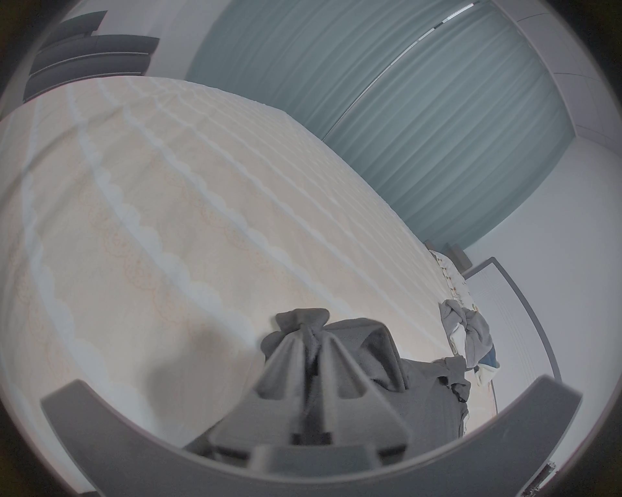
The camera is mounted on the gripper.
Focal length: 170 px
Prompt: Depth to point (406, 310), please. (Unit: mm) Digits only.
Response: 257

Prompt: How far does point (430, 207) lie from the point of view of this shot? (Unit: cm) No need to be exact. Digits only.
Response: 123

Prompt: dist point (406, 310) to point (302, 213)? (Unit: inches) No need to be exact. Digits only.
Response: 9

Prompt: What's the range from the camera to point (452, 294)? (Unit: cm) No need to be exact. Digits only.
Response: 80

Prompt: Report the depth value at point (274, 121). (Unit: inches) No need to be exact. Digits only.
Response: 20

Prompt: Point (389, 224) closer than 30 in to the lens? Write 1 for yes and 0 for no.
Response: 1

